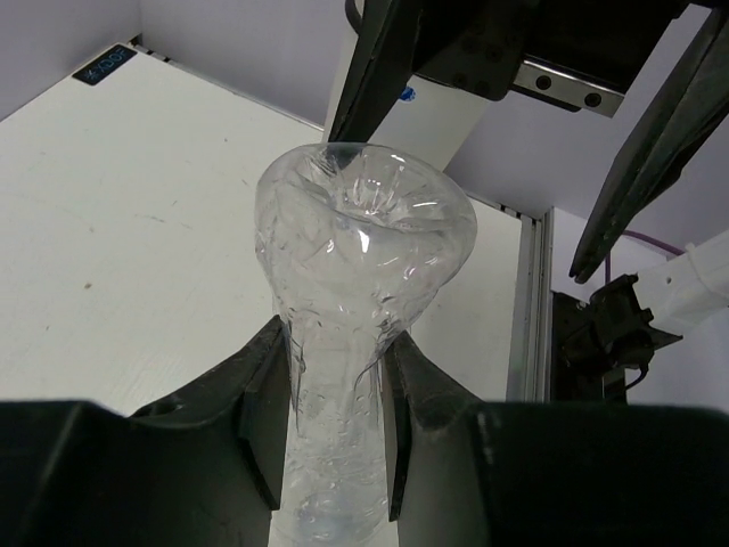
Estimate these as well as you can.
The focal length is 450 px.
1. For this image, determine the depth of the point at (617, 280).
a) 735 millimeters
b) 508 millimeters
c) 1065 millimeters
b
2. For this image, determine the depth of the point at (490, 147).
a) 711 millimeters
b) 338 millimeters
a
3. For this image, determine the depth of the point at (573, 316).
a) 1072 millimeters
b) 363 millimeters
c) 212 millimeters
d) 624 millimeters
d
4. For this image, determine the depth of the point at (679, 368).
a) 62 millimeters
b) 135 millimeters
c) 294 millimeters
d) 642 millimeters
d
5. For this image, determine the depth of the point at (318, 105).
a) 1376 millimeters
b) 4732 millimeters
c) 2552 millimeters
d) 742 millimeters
d
